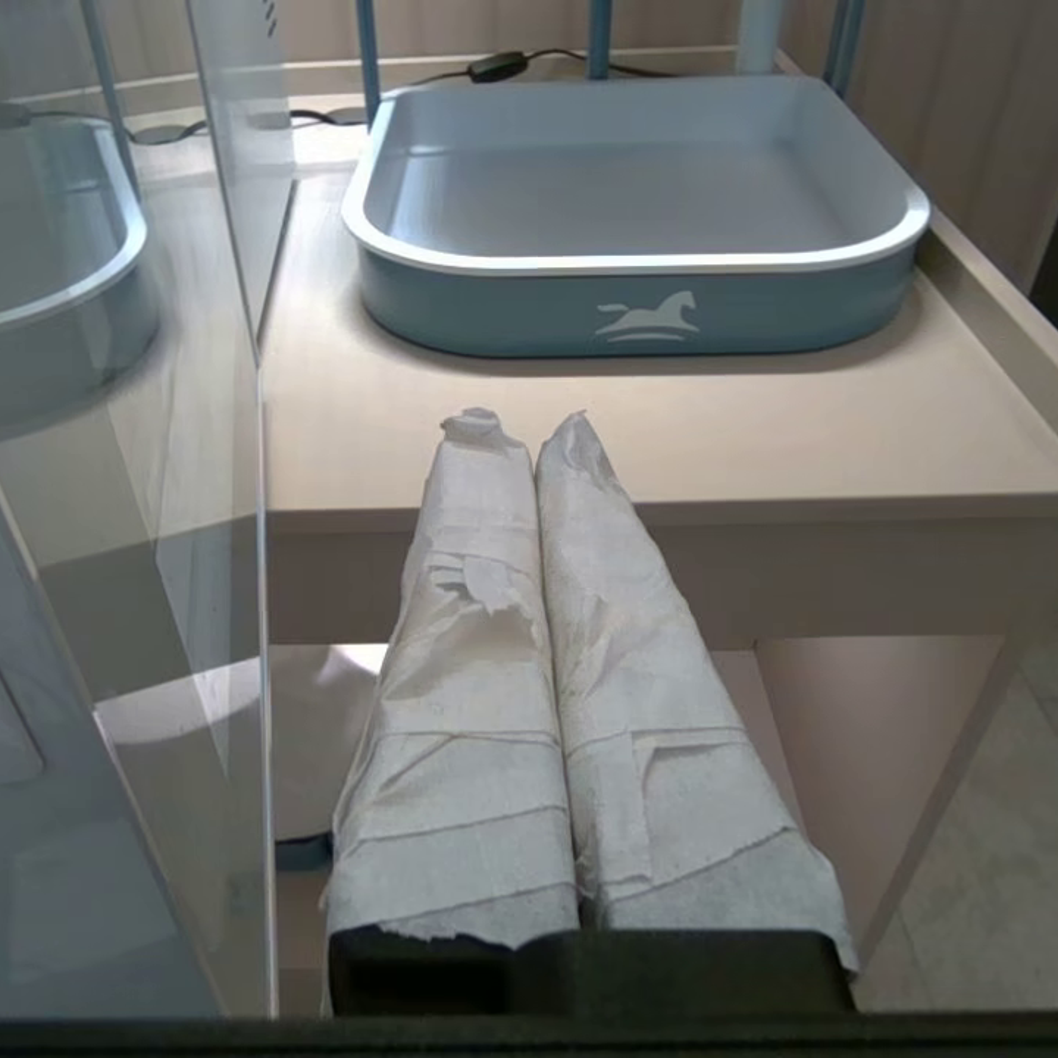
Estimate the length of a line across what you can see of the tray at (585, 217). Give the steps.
True size: about 33.4 cm
Edge pixels: (346, 222), (929, 210)
Apparent size = sqrt((929 - 346)^2 + (222 - 210)^2) = 583 px
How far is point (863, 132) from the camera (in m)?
0.65
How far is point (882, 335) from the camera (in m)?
0.55
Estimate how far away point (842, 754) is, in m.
0.77
